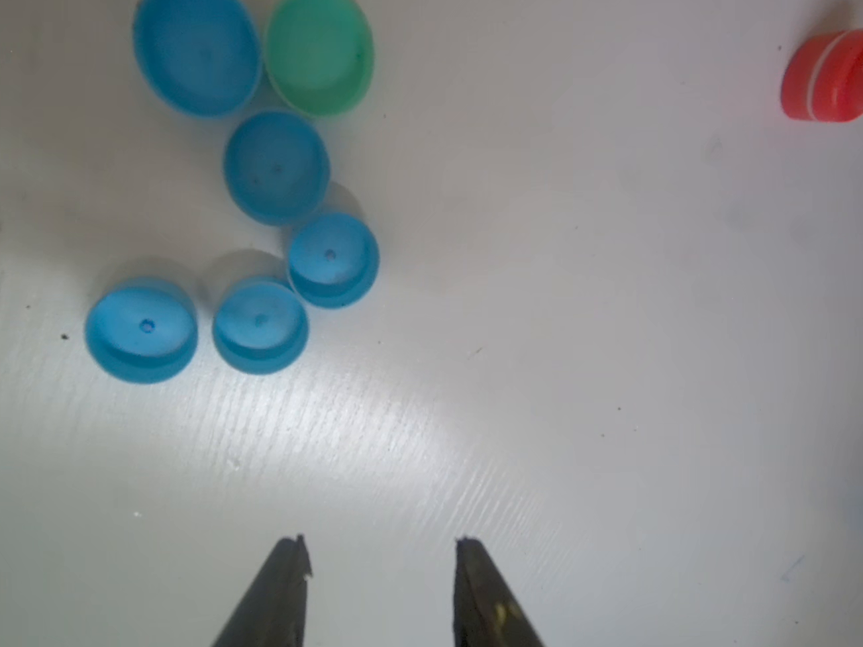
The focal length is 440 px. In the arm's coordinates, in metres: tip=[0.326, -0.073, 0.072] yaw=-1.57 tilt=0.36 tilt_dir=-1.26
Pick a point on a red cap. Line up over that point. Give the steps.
Red cap: pixel (852, 73)
Where the gripper would land: (320, 409)
Gap right in the picture ≈ 0.170 m
Gap up in the picture ≈ 0.096 m
Picture right, in the arm's axes = (cos(yaw), sin(yaw)) = (cos(-1.57), sin(-1.57)) = (0.001, -1.000)
Picture up, in the arm's axes = (-sin(yaw), cos(yaw)) = (1.000, 0.001)
Move = gap right × picture right + gap up × picture up = 0.170 × (0.001, -1.000) + 0.096 × (1.000, 0.001) = (0.096, -0.170) m
Target = tip + move = (0.326, -0.073) + (0.096, -0.170) = (0.422, -0.243) m
Distance to move = √(0.096² + (-0.170)²) = 0.195 m
Lined up before moving (within 0.02 m)? 0.195 ≥ 0.02, so no
